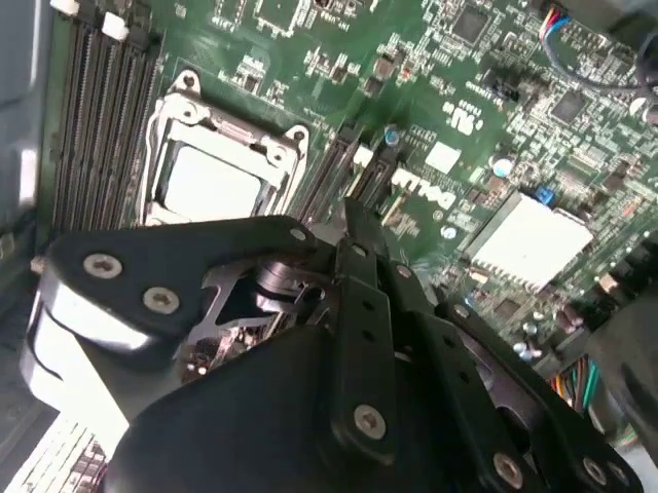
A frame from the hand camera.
[request] Say the depth of point (203, 297). [inches]
[reply] roughly 3.2 in
[request] Work out how far point (578, 409) is from point (145, 181). [inches]
[reply] roughly 10.3 in
[request] Checking: how far is point (469, 130) from my camera right now in inches?
[reply] roughly 7.5 in
[request] camera to point (111, 173) distance pls
[inches]
[reply] roughly 8.5 in
[request] distance from point (203, 297) to point (144, 247) in inches?
[reply] roughly 0.7 in
[request] Let me know the depth of point (578, 409). [inches]
[reply] roughly 8.6 in
[request] Tell me the distance between the camera and point (526, 414). [inches]
[reply] roughly 3.8 in
[request] Answer this for the image: point (144, 247) closer to the camera than point (145, 181)? Reply YES or NO.
[reply] YES
